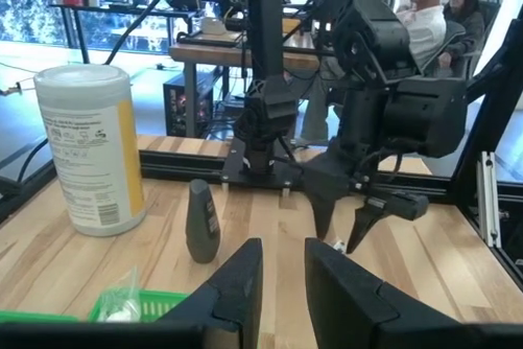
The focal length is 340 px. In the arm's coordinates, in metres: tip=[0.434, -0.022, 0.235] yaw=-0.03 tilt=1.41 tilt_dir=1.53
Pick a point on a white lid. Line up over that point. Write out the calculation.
White lid: pixel (68, 79)
Spot straight below the gripper: below the picture
Offset right in the picture ~ -0.226 m
Offset up in the picture ~ 0.311 m
Picture right, in the arm's axes = (cos(yaw), sin(yaw)) = (cos(-0.03), sin(-0.03)) = (1.000, -0.030)
Picture up, in the arm's axes = (-sin(yaw), cos(yaw)) = (0.030, 1.000)
Move = offset right * picture right + offset up * picture up = -0.226 * (1.000, -0.030) + 0.311 * (0.030, 1.000) = (-0.217, 0.318) m
New position = tip + move = (0.434, -0.022) + (-0.217, 0.318) = (0.217, 0.296) m
Length of the move = sqrt((-0.217)**2 + 0.318**2) = 0.385 m
Lined up before the move (within 0.02 m)? 0.385 >= 0.02, so no
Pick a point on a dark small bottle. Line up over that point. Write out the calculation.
Dark small bottle: pixel (203, 225)
Spot straight below the gripper: below the picture
Offset right in the picture ~ -0.068 m
Offset up in the picture ~ 0.249 m
Picture right, in the arm's axes = (cos(yaw), sin(yaw)) = (cos(-0.03), sin(-0.03)) = (1.000, -0.030)
Picture up, in the arm's axes = (-sin(yaw), cos(yaw)) = (0.030, 1.000)
Move = offset right * picture right + offset up * picture up = -0.068 * (1.000, -0.030) + 0.249 * (0.030, 1.000) = (-0.061, 0.251) m
New position = tip + move = (0.434, -0.022) + (-0.061, 0.251) = (0.373, 0.229) m
Length of the move = sqrt((-0.061)**2 + 0.251**2) = 0.258 m
Lined up before the move (within 0.02 m)? 0.258 >= 0.02, so no
